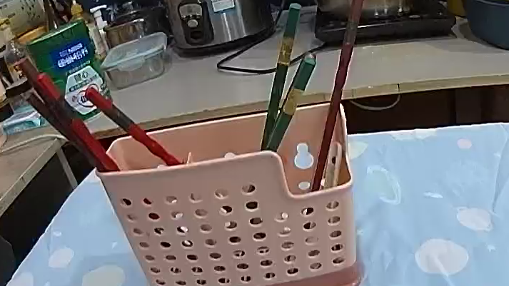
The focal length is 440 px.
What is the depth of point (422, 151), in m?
0.52
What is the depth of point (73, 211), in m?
0.54
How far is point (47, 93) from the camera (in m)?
0.25
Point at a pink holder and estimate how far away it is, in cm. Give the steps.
Location: (223, 232)
Edge pixels: (125, 232), (351, 196)
Apparent span = sqrt((351 - 125)^2 + (232 - 196)^2) = 229 px
Physical span: about 17.7 cm
Depth = focal length * physical span / apparent span = 440 * 17.7 / 229 = 34.0 cm
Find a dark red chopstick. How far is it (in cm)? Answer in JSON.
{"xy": [96, 97], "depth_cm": 26.1}
